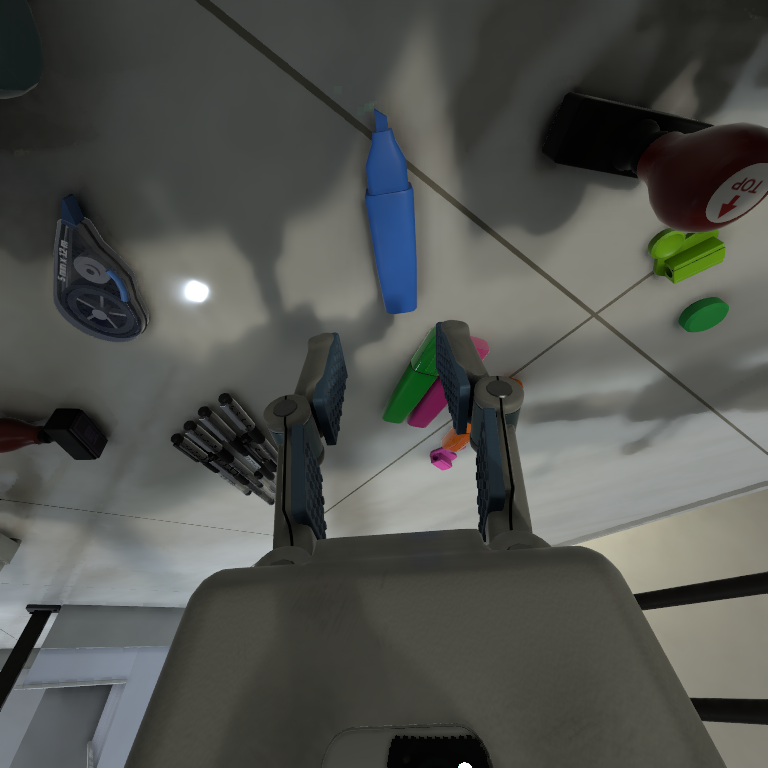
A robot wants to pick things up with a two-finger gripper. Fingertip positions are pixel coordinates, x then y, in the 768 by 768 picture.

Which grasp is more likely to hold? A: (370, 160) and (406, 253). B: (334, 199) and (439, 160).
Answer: B

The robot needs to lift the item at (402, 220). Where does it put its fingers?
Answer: [[351, 233], [434, 219]]

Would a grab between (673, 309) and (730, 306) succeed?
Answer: Yes

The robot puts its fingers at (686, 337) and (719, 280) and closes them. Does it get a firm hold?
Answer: Yes

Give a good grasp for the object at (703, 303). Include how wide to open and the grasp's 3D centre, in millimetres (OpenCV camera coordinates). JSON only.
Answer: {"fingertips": [[663, 334], [738, 286]], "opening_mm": 49, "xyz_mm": [236, -54, 241]}

